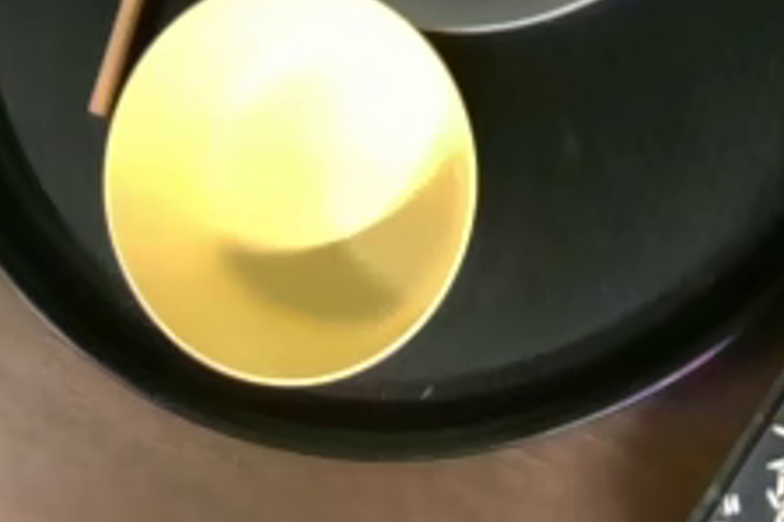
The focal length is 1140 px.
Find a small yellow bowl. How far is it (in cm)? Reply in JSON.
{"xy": [295, 148], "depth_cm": 37.7}
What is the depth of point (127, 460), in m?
0.414
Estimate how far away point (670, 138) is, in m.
0.341
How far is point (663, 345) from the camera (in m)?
0.337
